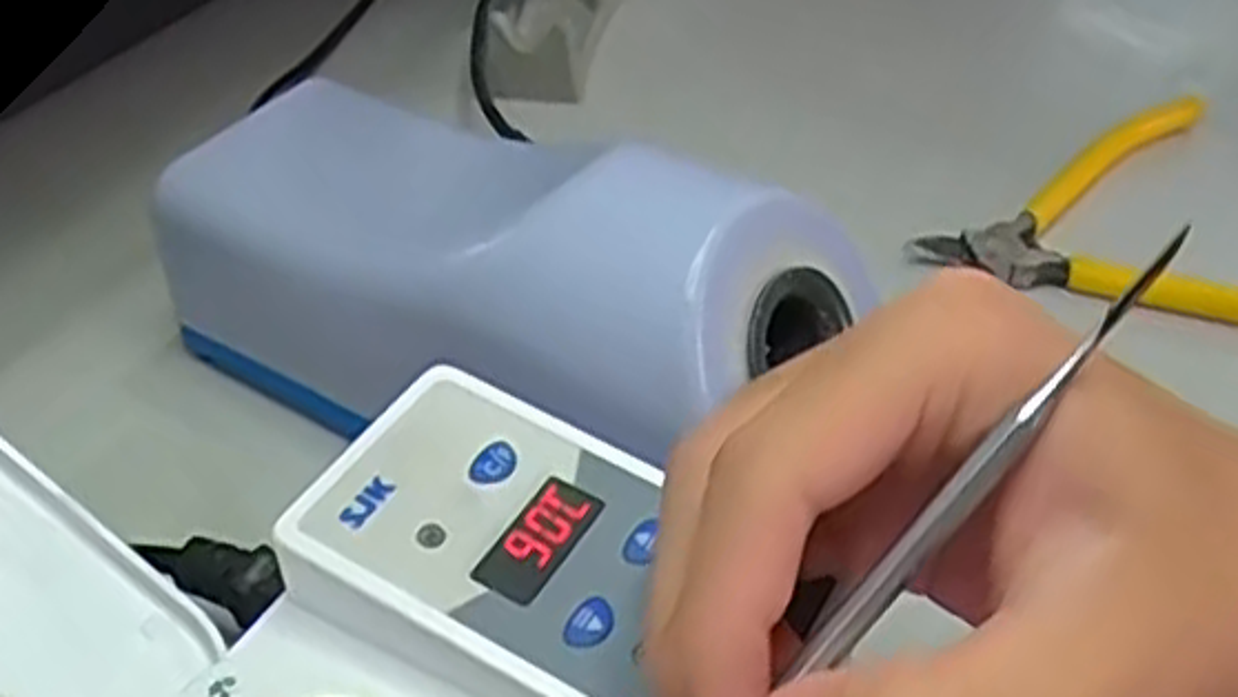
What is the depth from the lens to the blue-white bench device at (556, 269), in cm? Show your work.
Opposite edges: (161, 178), (852, 323)
Physical size across the view ≈ 19.1 cm
Size in pixels = sqrt((852 - 161)^2 + (323 - 178)^2) = 706 px
Focal length ≈ 1280 px
Distance = focal length * physical size / size in pixels = 1280 * 19.1 / 706 = 34.6 cm
